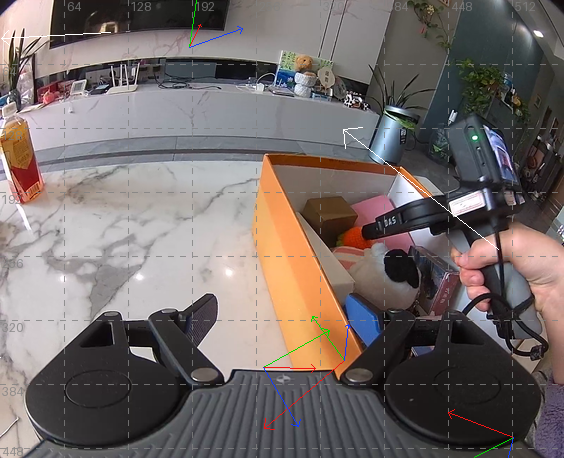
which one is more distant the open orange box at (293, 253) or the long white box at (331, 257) The long white box.
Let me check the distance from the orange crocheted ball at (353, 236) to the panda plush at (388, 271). It's about 7.7 cm.
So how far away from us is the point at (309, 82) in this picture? I'd estimate 151.1 cm.
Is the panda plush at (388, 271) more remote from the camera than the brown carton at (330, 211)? no
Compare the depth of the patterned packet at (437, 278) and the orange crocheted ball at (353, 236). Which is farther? the orange crocheted ball
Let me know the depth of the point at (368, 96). Close to 179.2 cm.
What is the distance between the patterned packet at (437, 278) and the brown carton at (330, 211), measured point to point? The distance is about 15.1 cm.
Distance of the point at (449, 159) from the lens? Maybe 230.8 cm.
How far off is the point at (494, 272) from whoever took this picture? About 15.6 cm.
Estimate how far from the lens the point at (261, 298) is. The depth is 27.9 cm.
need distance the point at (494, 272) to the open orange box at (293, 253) 16.8 cm or so.
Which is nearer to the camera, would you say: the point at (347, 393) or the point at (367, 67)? The point at (347, 393), I think.
